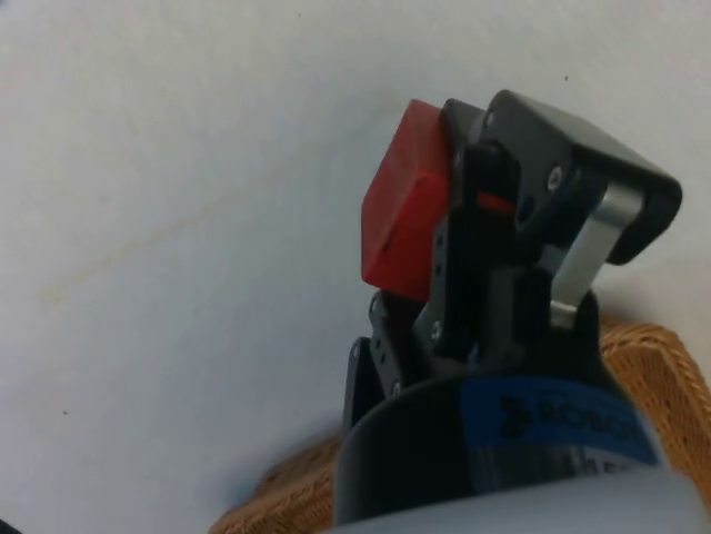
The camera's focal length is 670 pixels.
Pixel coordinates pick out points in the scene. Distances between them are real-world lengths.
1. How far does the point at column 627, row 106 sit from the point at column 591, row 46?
4.2 cm
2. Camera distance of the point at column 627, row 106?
That's 38.7 cm.
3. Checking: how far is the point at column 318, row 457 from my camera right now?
About 53.4 cm from the camera.
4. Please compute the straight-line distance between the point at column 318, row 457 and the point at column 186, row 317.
About 15.3 cm.
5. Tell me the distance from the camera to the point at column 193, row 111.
I'd estimate 40.2 cm.
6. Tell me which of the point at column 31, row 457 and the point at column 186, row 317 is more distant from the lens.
the point at column 31, row 457
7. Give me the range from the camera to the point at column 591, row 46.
I'd estimate 36.9 cm.
